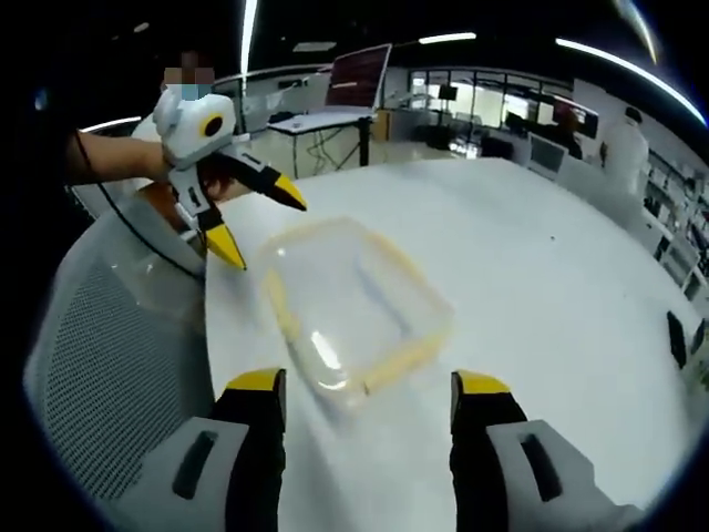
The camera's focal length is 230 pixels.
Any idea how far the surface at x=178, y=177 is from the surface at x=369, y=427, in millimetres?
279 mm
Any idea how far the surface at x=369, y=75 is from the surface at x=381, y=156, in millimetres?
3074 mm
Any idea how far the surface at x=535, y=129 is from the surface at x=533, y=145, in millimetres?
2529 mm
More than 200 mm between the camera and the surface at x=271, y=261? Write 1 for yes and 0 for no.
1
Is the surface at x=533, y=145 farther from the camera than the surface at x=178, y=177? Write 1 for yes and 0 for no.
1
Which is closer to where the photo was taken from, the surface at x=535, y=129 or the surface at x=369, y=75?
The surface at x=369, y=75
